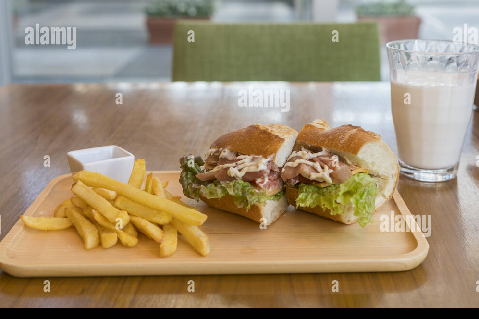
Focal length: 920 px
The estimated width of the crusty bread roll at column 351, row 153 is 0.090 metres.
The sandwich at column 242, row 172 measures 0.093 metres across.
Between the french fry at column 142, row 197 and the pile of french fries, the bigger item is the pile of french fries.
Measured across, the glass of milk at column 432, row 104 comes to 0.073 metres.
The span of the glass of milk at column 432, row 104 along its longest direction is 0.127 metres.
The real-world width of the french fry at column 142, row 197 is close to 0.010 metres.
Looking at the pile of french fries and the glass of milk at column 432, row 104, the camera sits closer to the pile of french fries.
